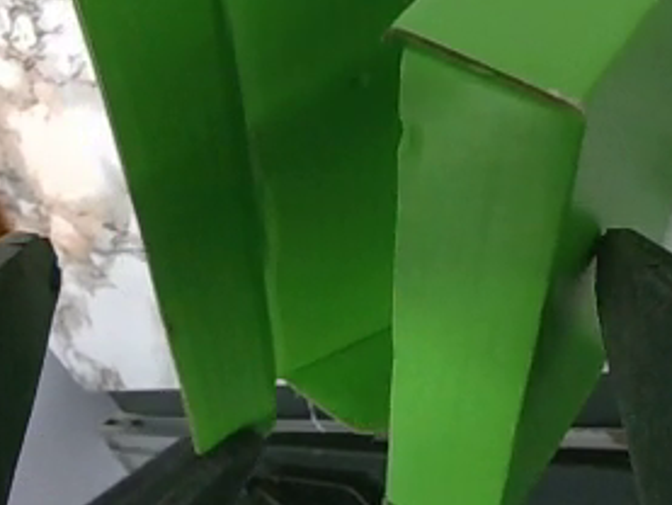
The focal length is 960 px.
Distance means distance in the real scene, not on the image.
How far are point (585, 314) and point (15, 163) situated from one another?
1.379 ft

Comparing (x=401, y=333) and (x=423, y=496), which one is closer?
(x=401, y=333)

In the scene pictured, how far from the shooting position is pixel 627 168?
0.141 metres

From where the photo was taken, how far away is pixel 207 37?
15.0 centimetres

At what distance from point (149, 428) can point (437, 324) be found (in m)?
0.556

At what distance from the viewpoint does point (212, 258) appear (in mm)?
179

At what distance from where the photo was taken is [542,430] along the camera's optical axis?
0.568ft

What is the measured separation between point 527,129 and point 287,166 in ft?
0.247

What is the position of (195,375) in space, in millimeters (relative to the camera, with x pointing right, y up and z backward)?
(-28, -24, -198)

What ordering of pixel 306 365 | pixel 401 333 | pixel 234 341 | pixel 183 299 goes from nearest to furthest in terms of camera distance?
pixel 401 333 → pixel 183 299 → pixel 234 341 → pixel 306 365

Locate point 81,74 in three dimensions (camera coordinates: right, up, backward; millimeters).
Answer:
(-103, 73, -384)

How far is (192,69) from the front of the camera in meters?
0.151

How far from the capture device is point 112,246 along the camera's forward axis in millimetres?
487

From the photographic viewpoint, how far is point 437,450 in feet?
0.571

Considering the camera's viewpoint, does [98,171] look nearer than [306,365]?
No

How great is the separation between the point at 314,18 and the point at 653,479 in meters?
0.088

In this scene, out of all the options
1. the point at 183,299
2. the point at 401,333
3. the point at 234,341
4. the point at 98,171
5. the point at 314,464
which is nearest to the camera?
the point at 401,333

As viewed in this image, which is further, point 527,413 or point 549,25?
point 527,413

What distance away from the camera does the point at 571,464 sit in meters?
0.319

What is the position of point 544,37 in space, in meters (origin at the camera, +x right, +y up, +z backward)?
(0.025, 0.026, -0.111)

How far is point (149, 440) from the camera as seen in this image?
688mm

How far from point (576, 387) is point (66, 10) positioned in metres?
0.260

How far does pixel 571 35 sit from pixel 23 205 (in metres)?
0.487
